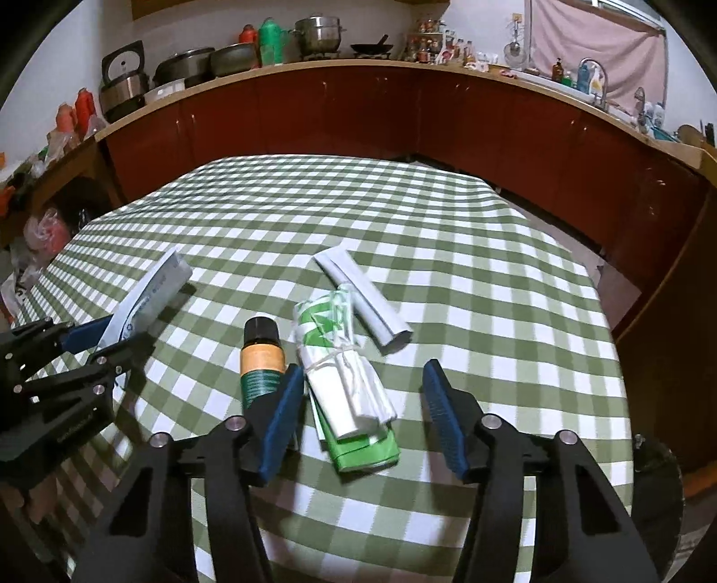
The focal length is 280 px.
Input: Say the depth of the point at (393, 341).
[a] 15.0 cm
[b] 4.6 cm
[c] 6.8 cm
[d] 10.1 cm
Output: a
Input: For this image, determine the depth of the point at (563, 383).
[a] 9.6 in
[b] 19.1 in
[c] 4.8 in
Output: c
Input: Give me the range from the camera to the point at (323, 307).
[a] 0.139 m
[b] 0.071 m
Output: a
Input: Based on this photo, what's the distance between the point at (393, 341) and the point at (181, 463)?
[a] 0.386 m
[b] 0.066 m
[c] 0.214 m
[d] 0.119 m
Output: d
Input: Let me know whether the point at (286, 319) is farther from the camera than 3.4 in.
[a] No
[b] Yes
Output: b
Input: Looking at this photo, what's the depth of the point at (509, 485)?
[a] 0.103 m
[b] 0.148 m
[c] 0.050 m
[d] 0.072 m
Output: c
